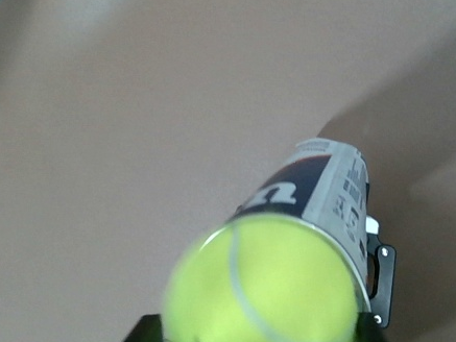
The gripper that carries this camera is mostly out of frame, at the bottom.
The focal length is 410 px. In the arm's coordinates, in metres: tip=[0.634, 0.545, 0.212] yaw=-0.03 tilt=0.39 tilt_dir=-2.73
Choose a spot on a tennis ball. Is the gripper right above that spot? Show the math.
Tennis ball: at (260, 308)
Spot straight below the gripper: (258, 326)
Gap right in the image ~ 0.012 m
Gap up in the image ~ 0.027 m
Image right, in the arm's axes = (cos(yaw), sin(yaw)) = (cos(-0.03), sin(-0.03)) = (1.000, -0.030)
Image up, in the arm's axes = (-sin(yaw), cos(yaw)) = (0.030, 1.000)
Move = gap right * image right + gap up * image up = 0.012 * (1.000, -0.030) + 0.027 * (0.030, 1.000) = (0.013, 0.027) m
New position = tip + move = (0.634, 0.545) + (0.013, 0.027) = (0.647, 0.572) m
Distance to move = sqrt(0.013**2 + 0.027**2) = 0.030 m
Lined up (within 0.02 m)? 0.030 >= 0.02, so no
